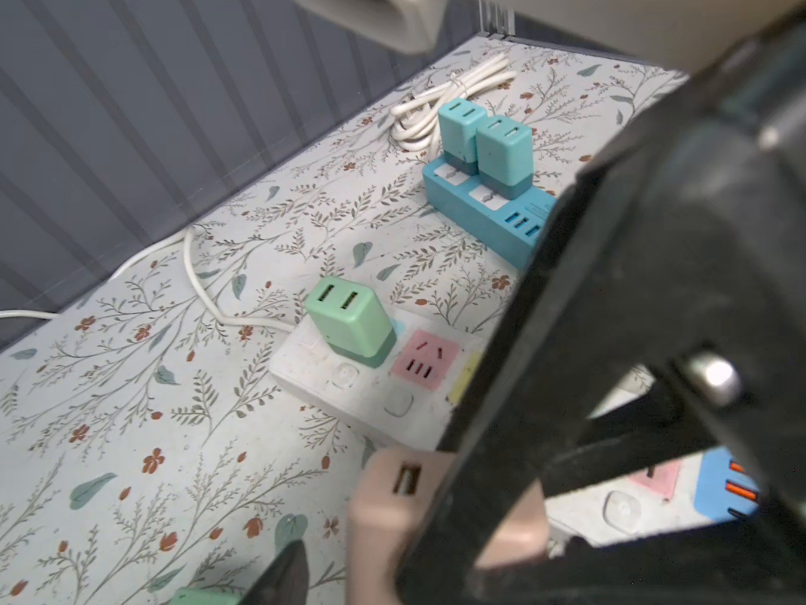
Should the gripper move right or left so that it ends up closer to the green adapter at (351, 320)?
Left

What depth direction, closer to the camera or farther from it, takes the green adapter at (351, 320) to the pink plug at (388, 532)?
Closer

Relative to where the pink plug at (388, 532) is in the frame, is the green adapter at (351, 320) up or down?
Up

